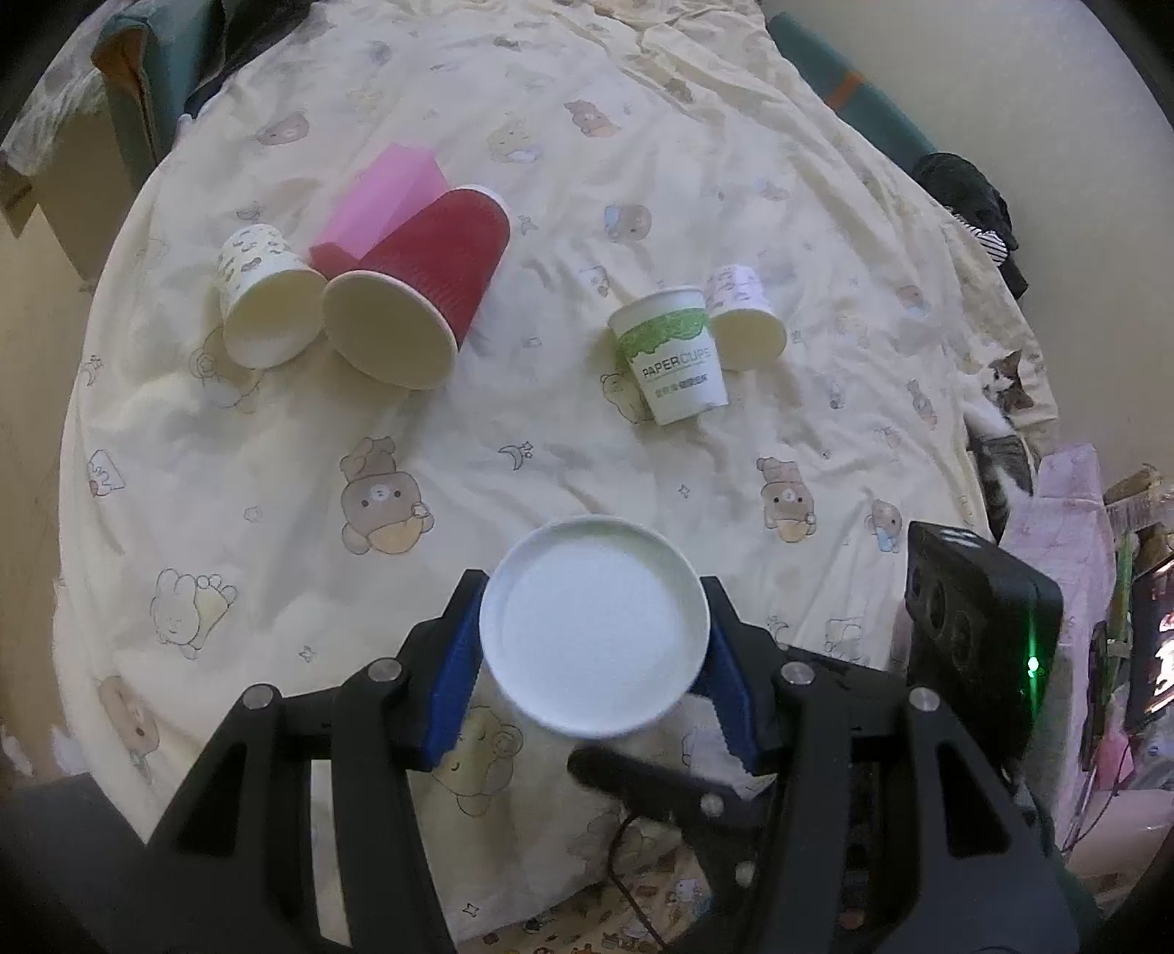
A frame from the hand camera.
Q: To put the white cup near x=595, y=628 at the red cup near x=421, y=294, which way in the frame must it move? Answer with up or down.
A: up
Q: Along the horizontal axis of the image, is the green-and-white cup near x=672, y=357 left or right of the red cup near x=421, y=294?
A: right
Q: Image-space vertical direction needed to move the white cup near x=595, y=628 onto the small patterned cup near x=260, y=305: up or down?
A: up
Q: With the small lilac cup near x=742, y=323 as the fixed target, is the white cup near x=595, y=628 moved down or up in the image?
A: up
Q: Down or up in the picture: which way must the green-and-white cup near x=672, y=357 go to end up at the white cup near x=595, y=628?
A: down
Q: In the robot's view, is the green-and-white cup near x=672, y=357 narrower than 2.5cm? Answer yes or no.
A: No
